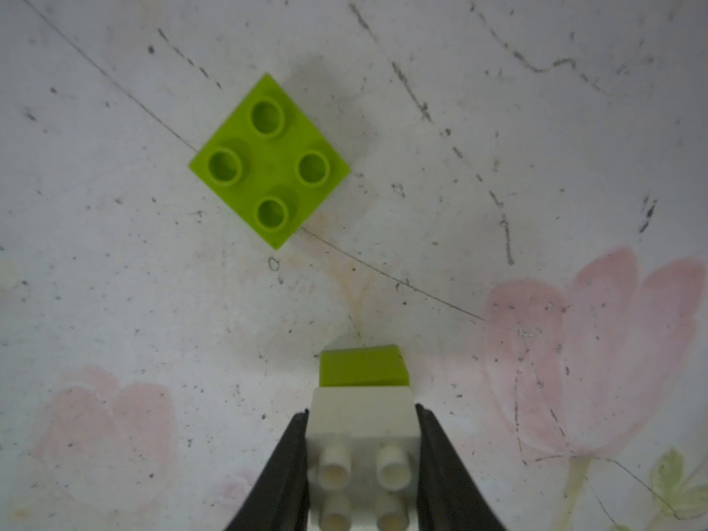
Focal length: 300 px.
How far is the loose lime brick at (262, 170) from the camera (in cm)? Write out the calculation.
Physical span ≈ 3.2 cm
Edge pixels: (229, 206), (310, 121)
Apparent span = √((310 − 229)² + (206 − 121)²) = 117 px
Depth = focal length × physical span / apparent span = 300 × 3.2 / 117 = 8.2 cm
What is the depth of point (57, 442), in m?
0.12
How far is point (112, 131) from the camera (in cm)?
9.2
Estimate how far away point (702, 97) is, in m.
0.11
